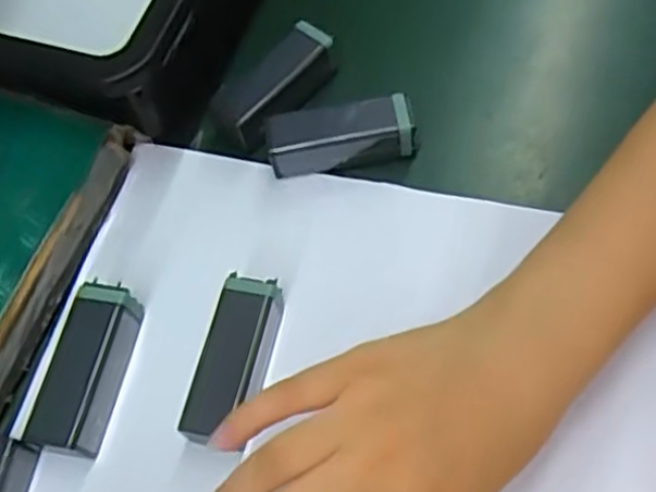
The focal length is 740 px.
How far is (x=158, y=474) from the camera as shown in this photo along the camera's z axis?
34.2cm

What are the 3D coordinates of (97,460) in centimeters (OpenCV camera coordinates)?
(-10.4, 9.8, 34.0)

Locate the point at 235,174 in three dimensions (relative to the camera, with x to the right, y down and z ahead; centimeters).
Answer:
(-4.9, -3.8, 40.4)

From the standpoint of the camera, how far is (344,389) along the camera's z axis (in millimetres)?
271

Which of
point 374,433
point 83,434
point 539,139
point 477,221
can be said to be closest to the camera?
point 374,433

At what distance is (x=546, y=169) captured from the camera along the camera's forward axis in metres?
0.448

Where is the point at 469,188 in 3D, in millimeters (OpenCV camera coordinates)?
(90, -36, 467)

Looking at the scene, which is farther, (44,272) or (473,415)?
(44,272)

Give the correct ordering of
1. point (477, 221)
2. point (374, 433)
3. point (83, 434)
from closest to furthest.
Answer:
point (374, 433)
point (83, 434)
point (477, 221)

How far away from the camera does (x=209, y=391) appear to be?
32.7cm

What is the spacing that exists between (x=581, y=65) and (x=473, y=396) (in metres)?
0.235

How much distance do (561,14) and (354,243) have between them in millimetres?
185

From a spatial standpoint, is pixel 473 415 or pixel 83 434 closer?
pixel 473 415

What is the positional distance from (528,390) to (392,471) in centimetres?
6.1

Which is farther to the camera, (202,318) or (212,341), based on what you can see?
(202,318)

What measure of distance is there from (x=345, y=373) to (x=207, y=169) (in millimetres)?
174

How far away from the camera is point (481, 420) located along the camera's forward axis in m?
0.265

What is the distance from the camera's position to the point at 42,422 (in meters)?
0.328

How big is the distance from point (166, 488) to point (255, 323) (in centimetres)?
8.6

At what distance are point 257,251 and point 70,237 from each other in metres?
0.091

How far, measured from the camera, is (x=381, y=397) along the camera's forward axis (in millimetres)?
265

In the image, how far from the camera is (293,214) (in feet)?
1.287

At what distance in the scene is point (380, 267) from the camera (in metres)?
0.382
